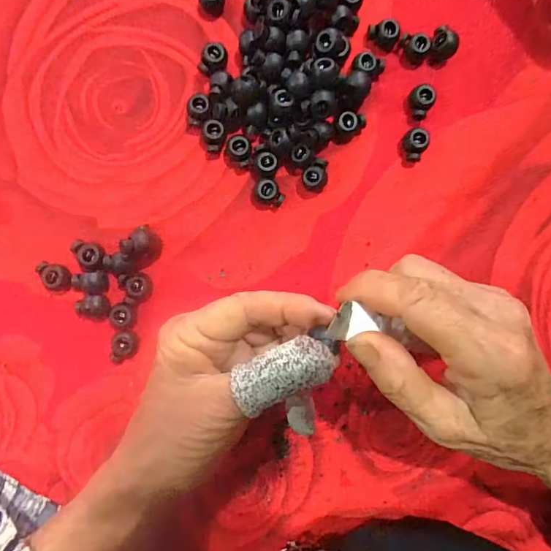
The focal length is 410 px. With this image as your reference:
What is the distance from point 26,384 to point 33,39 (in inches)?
8.01

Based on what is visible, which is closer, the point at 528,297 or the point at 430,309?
the point at 430,309

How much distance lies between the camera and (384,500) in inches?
9.74

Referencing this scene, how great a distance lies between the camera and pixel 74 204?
24.5cm

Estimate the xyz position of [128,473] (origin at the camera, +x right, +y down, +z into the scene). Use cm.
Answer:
(-6.8, 9.2, 19.0)

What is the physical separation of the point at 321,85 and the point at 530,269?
17.3 centimetres

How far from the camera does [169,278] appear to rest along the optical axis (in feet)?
0.823

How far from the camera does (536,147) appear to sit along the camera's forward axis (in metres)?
0.261

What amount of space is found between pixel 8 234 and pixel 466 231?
279 mm

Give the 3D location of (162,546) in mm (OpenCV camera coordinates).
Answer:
(-67, 161, 242)

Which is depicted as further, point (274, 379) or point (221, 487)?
point (221, 487)

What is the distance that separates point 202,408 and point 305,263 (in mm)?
112

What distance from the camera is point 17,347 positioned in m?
0.243

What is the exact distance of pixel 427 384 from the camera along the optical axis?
17.6 centimetres

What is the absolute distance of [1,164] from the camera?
241 millimetres

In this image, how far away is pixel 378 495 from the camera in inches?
9.77

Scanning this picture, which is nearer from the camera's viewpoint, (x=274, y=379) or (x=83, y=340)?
(x=274, y=379)

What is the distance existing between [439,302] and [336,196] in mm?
110

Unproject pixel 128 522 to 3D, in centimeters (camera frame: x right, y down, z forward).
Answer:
(-7.1, 11.9, 19.8)

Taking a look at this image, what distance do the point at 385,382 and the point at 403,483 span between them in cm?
11.3

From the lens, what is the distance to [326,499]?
0.250 m
